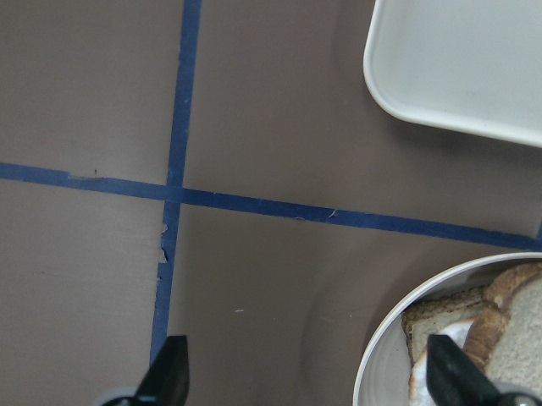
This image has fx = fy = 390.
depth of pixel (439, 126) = 225 mm.
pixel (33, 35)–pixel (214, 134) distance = 115 mm.
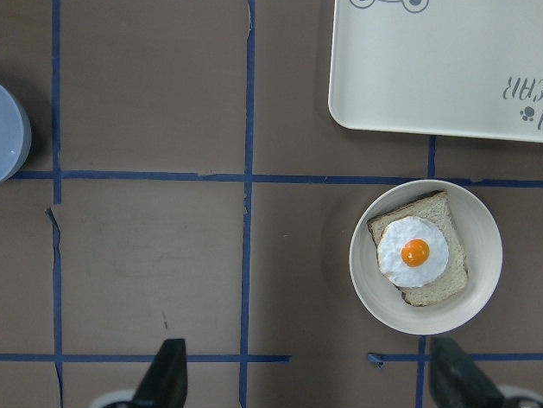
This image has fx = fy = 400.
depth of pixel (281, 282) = 527 mm.
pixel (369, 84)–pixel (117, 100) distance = 320 mm.
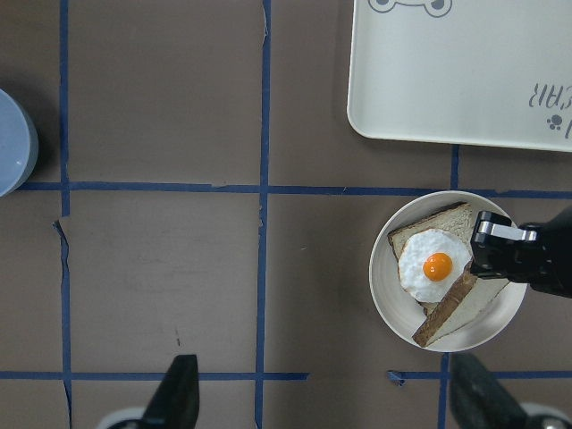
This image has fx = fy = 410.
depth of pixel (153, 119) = 502 mm.
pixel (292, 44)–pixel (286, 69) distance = 31 mm.
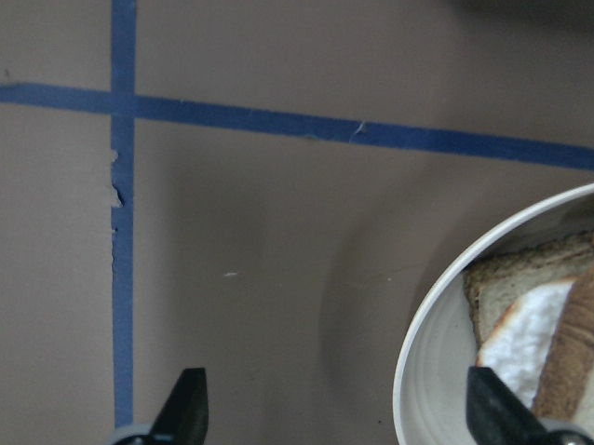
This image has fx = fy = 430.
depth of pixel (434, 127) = 182 mm.
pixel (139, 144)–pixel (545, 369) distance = 188 mm.
